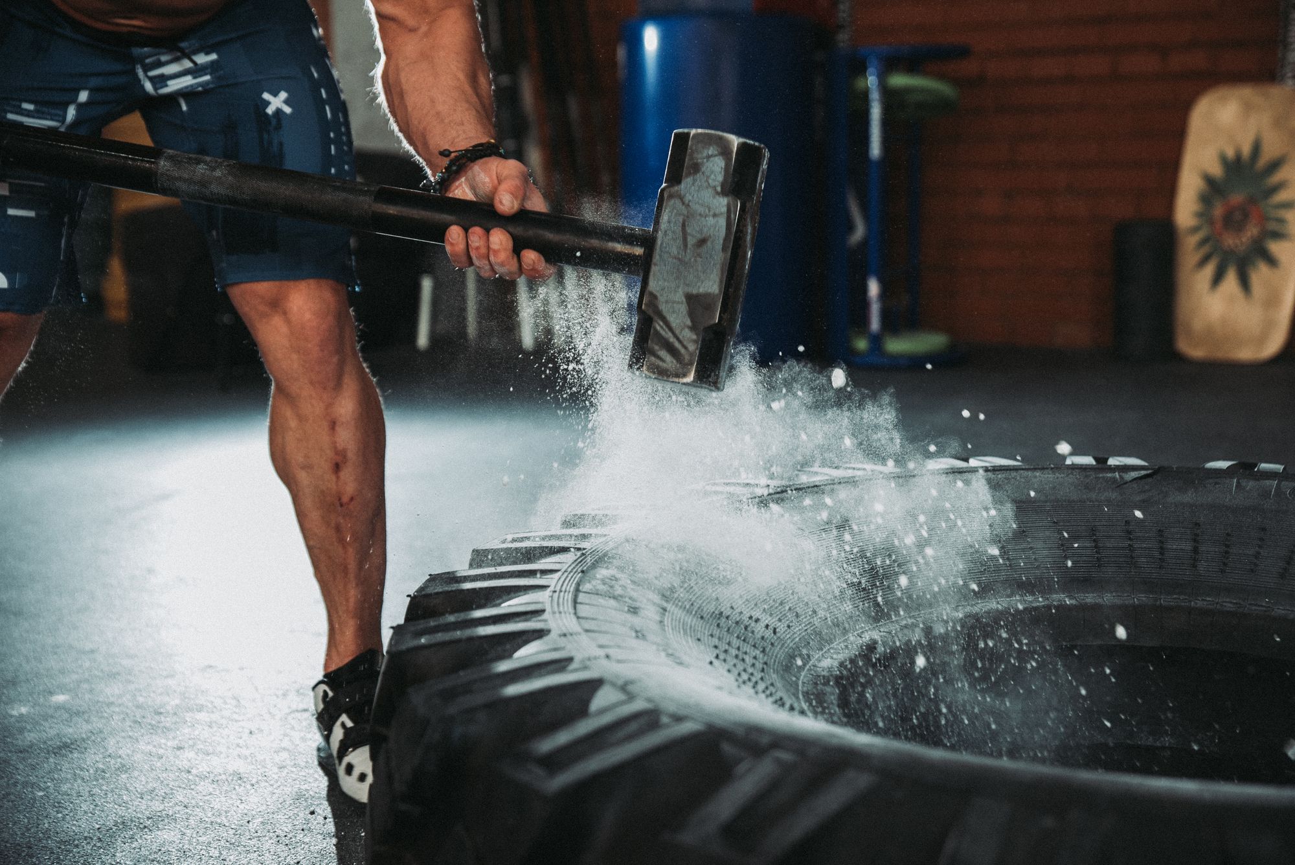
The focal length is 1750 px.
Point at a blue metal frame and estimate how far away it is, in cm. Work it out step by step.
Pixel: (874, 202)
Endpoints: (869, 365), (874, 46)
Size in pixels = sqrt((874 - 869)^2 + (365 - 46)^2) = 319 px
True size: about 88.9 cm
Distance = focal length * true size / size in pixels = 1750 * 88.9 / 319 = 487.7 cm
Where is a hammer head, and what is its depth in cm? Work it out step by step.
Pixel: (699, 256)
Endpoints: (676, 381), (722, 132)
Size in pixels = sqrt((722 - 676)^2 + (381 - 132)^2) = 253 px
True size: about 23.9 cm
Distance = focal length * true size / size in pixels = 1750 * 23.9 / 253 = 165.3 cm
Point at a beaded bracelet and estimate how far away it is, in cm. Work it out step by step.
Pixel: (461, 162)
Endpoints: (426, 185), (495, 141)
Size in pixels = sqrt((495 - 426)^2 + (185 - 141)^2) = 82 px
True size: about 8.8 cm
Distance = focal length * true size / size in pixels = 1750 * 8.8 / 82 = 187.8 cm
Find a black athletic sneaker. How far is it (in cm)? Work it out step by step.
Pixel: (347, 722)
Endpoints: (346, 794), (352, 658)
Size in pixels = sqrt((352 - 346)^2 + (794 - 658)^2) = 136 px
True size: about 15.0 cm
Distance = focal length * true size / size in pixels = 1750 * 15.0 / 136 = 193.0 cm
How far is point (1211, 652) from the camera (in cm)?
177.3
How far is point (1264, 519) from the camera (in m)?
1.784
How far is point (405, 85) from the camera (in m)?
2.035
